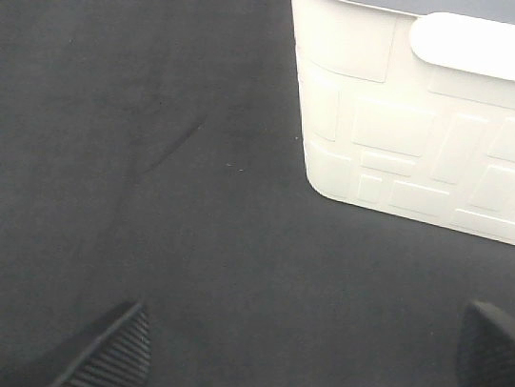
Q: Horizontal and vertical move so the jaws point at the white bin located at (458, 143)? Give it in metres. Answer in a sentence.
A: Correction is 0.097 meters to the right and 0.008 meters up.
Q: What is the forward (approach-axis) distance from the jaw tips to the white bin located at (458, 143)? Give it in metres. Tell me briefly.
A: Approximately 0.182 meters.
